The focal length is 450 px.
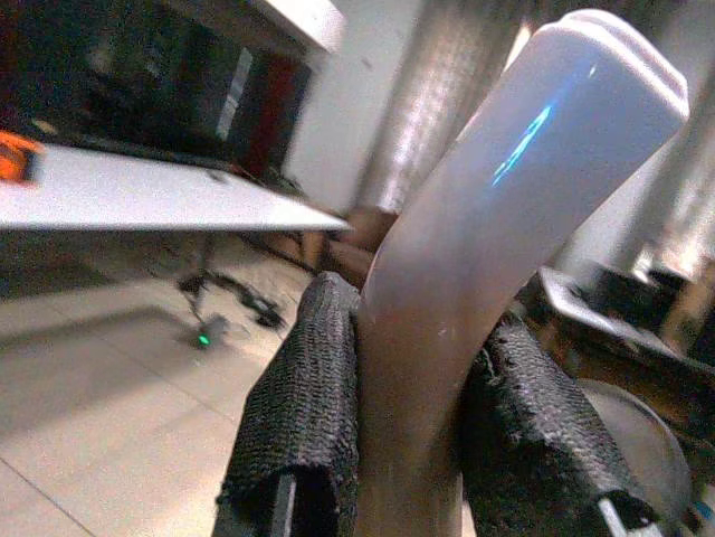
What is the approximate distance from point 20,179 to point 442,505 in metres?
1.00

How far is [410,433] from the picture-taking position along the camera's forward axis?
0.232 feet

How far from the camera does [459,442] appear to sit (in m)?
0.07

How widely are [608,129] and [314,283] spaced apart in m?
0.06

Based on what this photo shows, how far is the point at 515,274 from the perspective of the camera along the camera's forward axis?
0.07 metres

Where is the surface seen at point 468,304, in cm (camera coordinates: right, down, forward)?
(1.6, 0.6, 6.6)

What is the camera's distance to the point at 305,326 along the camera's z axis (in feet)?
0.23

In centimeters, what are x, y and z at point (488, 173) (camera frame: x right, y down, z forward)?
(1.9, -1.3, 6.5)

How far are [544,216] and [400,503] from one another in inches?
2.05

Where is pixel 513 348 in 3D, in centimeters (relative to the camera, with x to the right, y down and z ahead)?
(2.4, 1.3, 6.8)

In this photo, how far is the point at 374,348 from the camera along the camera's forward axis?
0.231 feet

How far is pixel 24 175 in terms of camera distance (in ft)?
2.71

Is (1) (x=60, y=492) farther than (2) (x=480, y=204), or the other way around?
(1) (x=60, y=492)

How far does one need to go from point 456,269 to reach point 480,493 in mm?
32

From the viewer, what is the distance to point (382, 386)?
7.0 cm

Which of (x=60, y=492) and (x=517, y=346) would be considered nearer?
(x=517, y=346)

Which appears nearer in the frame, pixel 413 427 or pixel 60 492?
pixel 413 427

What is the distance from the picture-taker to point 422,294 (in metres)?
0.07

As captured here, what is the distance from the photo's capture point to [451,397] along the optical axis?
70mm
